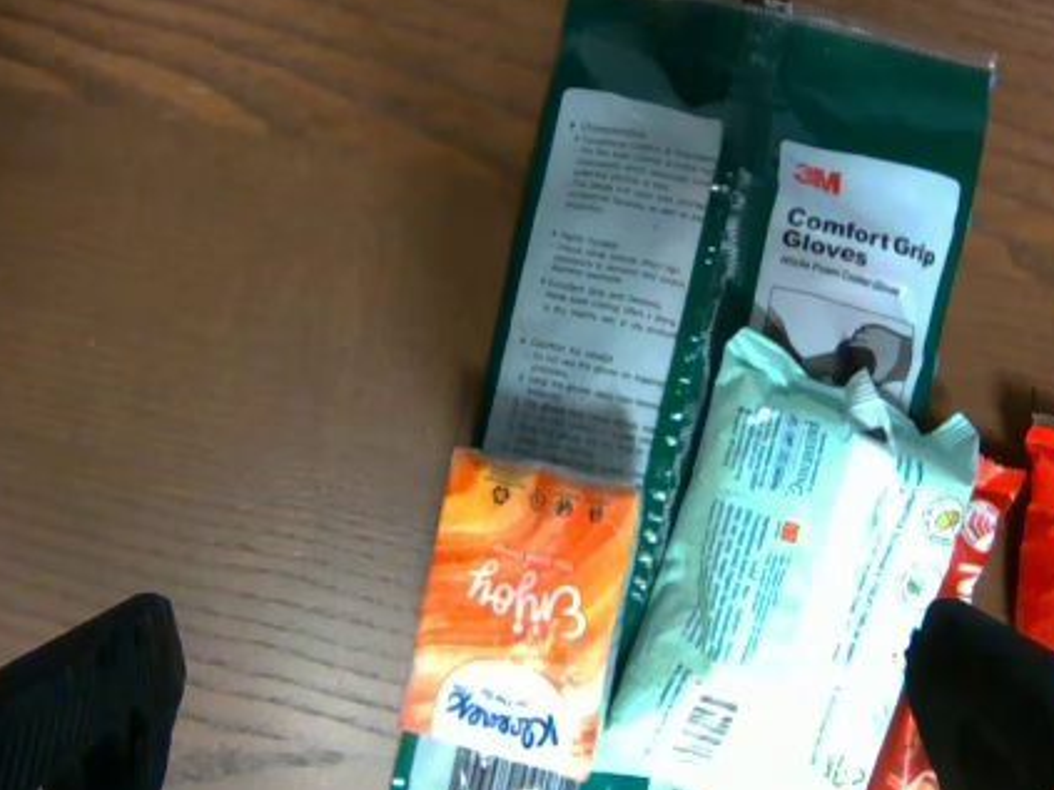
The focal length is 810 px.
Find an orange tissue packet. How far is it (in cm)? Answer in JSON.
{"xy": [524, 594], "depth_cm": 20.2}
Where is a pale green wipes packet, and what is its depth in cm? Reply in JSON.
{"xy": [828, 492], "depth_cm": 21.1}
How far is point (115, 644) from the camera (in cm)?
8.6
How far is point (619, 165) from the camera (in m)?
0.244
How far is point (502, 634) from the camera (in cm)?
20.2
